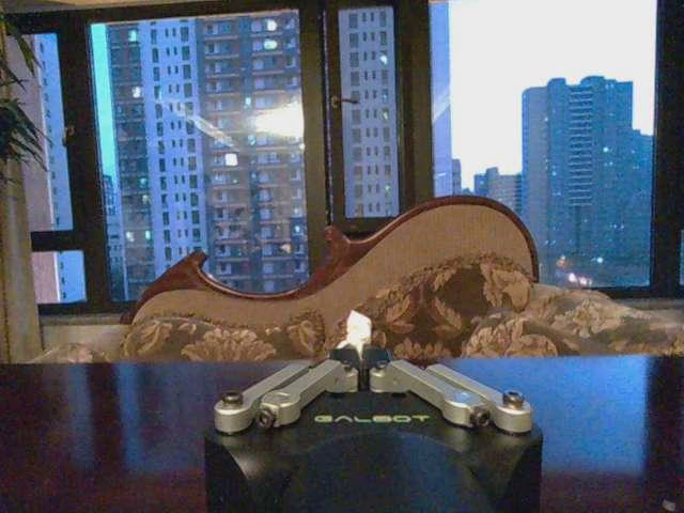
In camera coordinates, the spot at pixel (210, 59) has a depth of 7.8 ft.
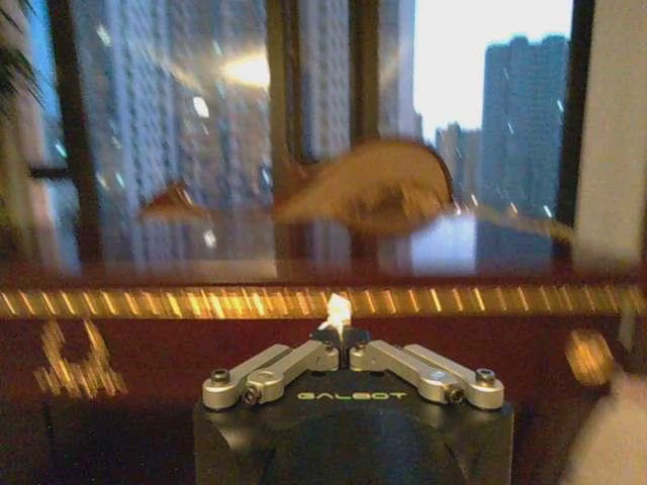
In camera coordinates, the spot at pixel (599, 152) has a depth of 6.1 ft.
